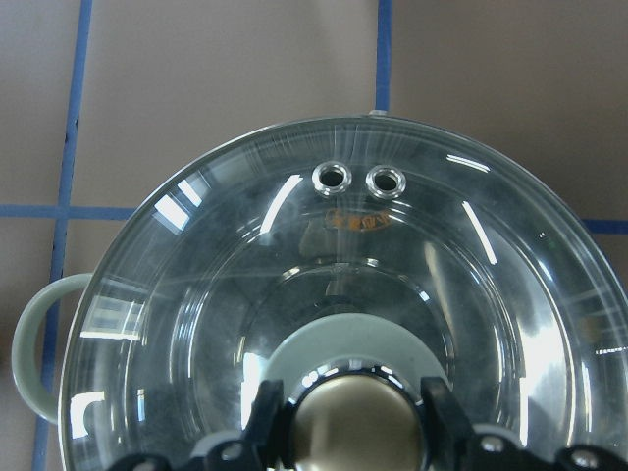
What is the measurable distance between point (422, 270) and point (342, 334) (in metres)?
0.067

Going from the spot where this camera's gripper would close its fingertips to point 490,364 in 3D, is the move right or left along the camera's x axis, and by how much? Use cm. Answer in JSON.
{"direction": "right", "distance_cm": 6.3}

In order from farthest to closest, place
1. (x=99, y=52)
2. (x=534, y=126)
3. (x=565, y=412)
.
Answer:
(x=99, y=52) > (x=534, y=126) > (x=565, y=412)

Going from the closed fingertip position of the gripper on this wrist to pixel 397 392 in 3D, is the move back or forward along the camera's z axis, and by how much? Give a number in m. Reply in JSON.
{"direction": "back", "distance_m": 0.031}

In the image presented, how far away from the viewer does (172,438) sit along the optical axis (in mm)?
196

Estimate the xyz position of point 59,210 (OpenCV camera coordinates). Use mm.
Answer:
(-202, -17, 350)

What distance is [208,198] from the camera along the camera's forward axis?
0.641 feet

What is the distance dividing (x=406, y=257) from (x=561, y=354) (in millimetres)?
73

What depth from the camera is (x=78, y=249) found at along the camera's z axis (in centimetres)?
34.5

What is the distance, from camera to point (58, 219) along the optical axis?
13.76 inches

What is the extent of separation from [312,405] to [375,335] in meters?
0.035

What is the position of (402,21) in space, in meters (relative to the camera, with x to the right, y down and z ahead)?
(0.063, -0.162, 0.346)

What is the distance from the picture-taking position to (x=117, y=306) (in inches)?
7.40

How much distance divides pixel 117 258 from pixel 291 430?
0.348ft

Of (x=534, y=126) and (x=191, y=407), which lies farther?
(x=534, y=126)

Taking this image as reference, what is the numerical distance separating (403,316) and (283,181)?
3.25 inches

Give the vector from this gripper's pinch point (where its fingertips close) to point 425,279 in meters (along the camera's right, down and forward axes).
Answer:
(0.037, -0.039, 0.045)

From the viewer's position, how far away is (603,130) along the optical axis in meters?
0.326

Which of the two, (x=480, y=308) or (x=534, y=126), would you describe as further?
(x=534, y=126)

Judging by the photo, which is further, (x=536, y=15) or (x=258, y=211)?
(x=536, y=15)

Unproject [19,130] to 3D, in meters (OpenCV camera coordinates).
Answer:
(-0.241, -0.081, 0.361)

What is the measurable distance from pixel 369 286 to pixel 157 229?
98mm

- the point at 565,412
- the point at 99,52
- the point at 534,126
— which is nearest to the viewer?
the point at 565,412

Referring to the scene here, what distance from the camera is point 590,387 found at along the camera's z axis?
17.7 centimetres

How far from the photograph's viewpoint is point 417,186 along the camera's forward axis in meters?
0.195

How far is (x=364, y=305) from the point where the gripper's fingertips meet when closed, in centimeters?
6.1

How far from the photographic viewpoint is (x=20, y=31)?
1.219 ft
